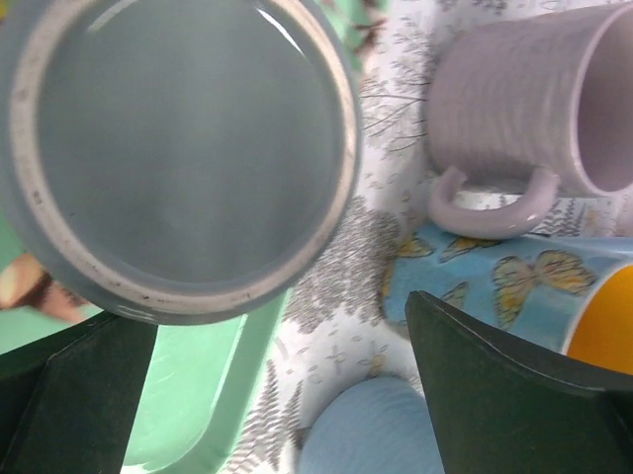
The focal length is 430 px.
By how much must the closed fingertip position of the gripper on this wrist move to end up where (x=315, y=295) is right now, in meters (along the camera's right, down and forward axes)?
(0.010, 0.014, 0.098)

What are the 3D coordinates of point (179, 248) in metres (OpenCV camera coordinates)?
(-0.032, 0.003, 0.099)

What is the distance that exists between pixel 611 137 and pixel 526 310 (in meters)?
0.13

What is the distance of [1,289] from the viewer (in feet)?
0.53

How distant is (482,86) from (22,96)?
211 millimetres

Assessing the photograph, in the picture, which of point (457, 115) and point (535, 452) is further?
point (457, 115)

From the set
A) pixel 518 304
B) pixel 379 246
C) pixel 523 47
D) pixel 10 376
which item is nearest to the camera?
pixel 10 376

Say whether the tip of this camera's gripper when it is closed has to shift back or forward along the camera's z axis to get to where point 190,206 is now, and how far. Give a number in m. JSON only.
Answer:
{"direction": "back", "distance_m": 0.049}

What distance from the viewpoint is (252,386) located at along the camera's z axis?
0.705 ft

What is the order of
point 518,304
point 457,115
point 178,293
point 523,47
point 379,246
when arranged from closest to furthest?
point 178,293 → point 518,304 → point 523,47 → point 457,115 → point 379,246

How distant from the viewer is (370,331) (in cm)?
27.5

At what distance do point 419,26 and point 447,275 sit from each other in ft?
0.46

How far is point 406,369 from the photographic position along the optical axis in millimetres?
301

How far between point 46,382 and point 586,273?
19.4cm

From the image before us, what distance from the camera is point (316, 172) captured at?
11.2 centimetres

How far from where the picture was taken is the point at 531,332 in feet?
0.60

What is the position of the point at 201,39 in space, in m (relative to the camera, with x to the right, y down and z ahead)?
(-0.026, -0.045, 0.095)

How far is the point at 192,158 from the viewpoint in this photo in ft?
0.33

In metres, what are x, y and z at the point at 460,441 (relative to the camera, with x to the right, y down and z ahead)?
(0.035, 0.051, 0.106)

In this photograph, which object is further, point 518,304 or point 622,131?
point 622,131

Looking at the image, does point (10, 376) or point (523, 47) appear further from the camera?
point (523, 47)

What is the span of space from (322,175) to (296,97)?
0.02m

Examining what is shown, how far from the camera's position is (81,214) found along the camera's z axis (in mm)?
87

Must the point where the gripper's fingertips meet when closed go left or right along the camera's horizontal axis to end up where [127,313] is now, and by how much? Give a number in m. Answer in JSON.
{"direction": "left", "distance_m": 0.032}

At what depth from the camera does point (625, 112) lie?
24.7 cm

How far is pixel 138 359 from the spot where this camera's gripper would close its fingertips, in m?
0.05

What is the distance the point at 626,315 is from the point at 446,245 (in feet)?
0.30
